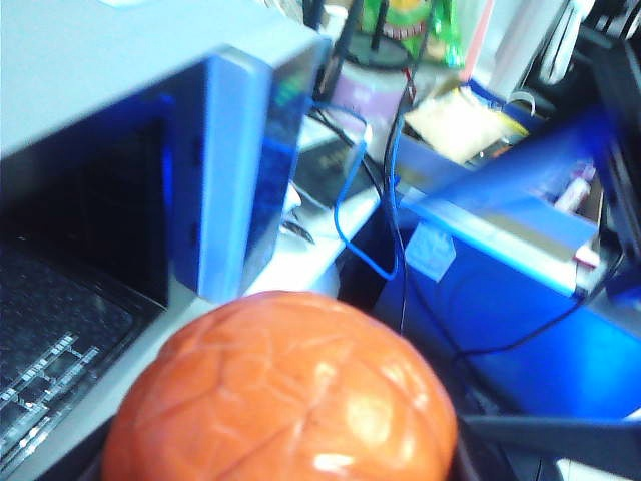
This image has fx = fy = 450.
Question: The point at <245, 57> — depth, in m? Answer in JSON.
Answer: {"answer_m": 0.270}

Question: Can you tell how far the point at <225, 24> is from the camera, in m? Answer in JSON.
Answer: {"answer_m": 0.289}

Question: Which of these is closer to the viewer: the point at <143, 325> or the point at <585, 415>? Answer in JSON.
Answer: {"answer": "point at <143, 325>"}

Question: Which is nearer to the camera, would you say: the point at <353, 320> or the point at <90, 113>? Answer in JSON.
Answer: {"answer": "point at <353, 320>"}

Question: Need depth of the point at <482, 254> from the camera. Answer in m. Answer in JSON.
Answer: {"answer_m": 0.640}

